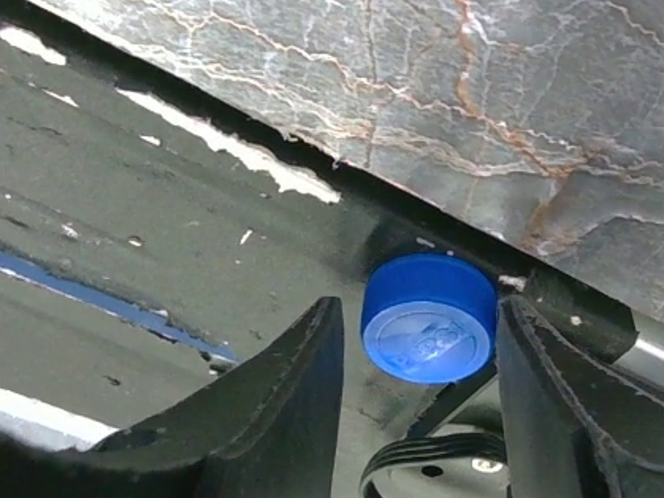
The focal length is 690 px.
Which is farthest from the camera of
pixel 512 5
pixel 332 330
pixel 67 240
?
pixel 67 240

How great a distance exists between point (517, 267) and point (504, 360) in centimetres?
2.7

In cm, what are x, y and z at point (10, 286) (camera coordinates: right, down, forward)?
(-7.4, 0.9, 17.2)

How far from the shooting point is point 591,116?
11.6 centimetres

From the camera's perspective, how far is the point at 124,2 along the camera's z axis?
11.9 cm

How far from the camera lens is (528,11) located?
10.6 cm

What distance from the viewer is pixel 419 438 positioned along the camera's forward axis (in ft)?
0.614

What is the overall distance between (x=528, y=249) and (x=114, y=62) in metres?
0.087

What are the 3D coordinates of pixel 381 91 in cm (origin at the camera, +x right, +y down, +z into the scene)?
(0.9, -2.8, 12.1)

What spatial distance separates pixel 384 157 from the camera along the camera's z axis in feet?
0.428

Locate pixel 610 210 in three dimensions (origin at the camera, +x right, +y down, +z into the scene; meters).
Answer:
(0.055, -0.008, 0.129)

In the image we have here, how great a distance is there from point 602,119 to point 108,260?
112 mm

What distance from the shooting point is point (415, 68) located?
0.117 metres

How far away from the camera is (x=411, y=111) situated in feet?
0.401

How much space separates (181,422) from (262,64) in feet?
0.214

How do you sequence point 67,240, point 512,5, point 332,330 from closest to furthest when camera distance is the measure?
point 512,5 < point 332,330 < point 67,240

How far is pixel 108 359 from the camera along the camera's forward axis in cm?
18.5

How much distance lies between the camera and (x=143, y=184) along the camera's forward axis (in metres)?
0.146

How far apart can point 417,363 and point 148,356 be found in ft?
0.239

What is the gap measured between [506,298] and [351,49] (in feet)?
0.204

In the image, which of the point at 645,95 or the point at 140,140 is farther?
the point at 140,140

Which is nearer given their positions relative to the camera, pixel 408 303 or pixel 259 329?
pixel 408 303

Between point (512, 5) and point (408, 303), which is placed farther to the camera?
point (408, 303)
